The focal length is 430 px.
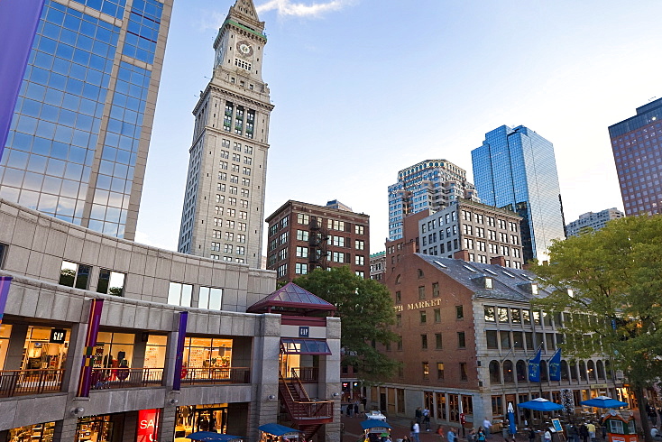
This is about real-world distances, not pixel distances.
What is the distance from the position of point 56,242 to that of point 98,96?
3491 centimetres

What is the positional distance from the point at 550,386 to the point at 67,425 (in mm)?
42078

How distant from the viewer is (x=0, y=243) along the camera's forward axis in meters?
21.2

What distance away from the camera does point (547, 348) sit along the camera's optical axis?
44.8 meters

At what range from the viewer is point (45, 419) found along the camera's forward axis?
18911 mm

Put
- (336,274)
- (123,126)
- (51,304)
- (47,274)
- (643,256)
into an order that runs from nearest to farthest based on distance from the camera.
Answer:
(51,304)
(47,274)
(643,256)
(336,274)
(123,126)

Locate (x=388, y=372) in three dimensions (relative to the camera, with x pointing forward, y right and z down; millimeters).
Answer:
(40149, 5482, 14395)

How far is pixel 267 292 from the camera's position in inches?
1369

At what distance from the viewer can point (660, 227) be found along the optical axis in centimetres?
3128

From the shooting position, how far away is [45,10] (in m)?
51.7

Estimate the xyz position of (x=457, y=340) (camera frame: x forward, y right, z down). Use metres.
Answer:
(42.11, 12.69, 11.99)

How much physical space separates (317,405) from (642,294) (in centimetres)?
2181

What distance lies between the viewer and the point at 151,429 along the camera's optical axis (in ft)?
81.7

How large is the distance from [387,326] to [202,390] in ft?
95.2

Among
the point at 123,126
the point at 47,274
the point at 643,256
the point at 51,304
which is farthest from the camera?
the point at 123,126

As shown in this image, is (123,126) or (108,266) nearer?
(108,266)

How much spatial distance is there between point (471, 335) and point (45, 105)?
166ft

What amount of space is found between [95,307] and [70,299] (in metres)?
1.09

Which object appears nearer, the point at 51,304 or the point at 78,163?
the point at 51,304

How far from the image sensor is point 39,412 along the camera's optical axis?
18751mm

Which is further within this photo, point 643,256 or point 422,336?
point 422,336

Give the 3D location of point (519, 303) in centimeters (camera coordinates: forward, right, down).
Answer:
(4392, 1964, 866)

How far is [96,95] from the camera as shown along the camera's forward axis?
53.1m
